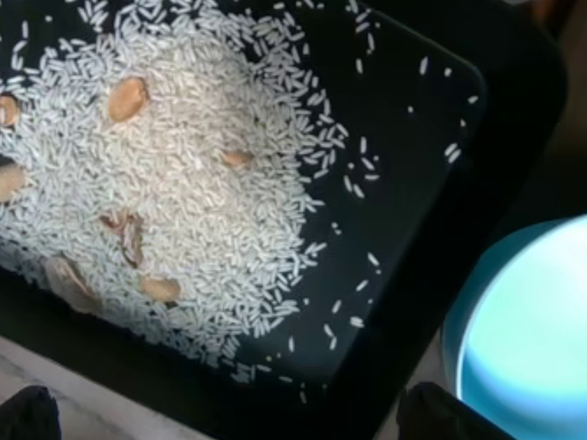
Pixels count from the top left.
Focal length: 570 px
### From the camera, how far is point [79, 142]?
9.0 in from the camera.

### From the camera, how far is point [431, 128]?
9.8 in from the camera.

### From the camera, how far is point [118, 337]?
9.4 in from the camera.

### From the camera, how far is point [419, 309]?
9.3 in from the camera.

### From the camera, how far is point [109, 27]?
8.9 in from the camera.

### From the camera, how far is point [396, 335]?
9.6 in from the camera.

